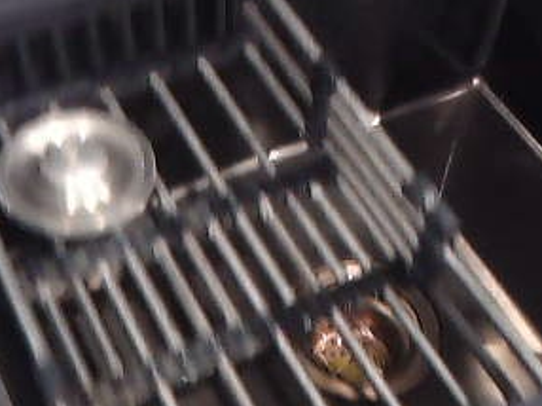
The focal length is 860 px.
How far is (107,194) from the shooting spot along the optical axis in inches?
18.28

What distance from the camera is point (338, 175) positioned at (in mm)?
491

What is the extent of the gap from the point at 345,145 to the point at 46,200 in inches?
6.33

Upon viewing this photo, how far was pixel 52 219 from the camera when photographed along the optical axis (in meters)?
0.452

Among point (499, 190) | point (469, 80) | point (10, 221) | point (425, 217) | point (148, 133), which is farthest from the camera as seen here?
point (469, 80)

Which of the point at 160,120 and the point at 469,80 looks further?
the point at 469,80

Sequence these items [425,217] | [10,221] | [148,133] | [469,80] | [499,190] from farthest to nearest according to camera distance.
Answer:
1. [469,80]
2. [499,190]
3. [148,133]
4. [10,221]
5. [425,217]

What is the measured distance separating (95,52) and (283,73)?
0.116 m

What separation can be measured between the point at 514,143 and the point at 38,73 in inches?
15.03

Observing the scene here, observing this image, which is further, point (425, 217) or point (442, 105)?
point (442, 105)

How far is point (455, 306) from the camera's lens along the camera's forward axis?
1.392ft

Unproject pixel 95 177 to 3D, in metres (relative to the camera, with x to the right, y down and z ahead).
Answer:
(-0.094, -0.013, 0.466)

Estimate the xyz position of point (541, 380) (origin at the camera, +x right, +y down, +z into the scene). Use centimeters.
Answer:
(11.6, 7.6, 36.3)

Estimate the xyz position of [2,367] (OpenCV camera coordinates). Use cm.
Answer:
(-10.8, 6.6, 34.3)

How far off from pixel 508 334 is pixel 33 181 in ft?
0.848

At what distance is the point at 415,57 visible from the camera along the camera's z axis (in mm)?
680

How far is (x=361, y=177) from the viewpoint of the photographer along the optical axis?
0.458 metres

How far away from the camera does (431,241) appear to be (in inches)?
16.17

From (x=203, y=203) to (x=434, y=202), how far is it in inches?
5.32

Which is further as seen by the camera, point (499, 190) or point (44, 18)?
point (499, 190)

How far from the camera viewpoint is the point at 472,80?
2.396 ft

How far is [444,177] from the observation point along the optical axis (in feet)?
2.213

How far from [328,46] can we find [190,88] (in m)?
0.126
